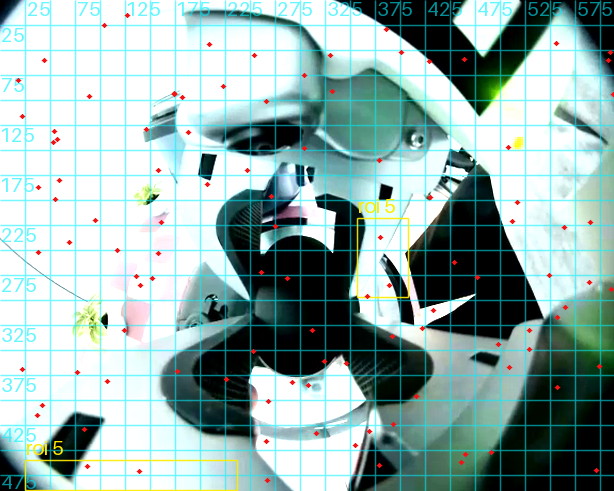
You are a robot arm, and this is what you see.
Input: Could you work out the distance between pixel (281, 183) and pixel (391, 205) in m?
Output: My estimate is 0.192 metres.
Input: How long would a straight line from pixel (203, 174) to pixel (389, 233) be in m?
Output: Estimated: 0.114 metres.
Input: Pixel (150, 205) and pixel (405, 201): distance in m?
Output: Around 0.444 metres.
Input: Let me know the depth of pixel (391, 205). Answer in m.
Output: Depth: 0.084 metres.
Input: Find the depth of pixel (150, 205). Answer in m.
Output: About 0.258 metres.
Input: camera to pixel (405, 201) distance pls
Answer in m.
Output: Approximately 0.081 metres.
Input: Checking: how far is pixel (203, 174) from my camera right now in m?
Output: About 0.069 metres.
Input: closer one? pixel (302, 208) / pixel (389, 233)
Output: Pixel (389, 233) is closest.
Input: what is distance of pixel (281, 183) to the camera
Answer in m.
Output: It's 0.238 metres away.
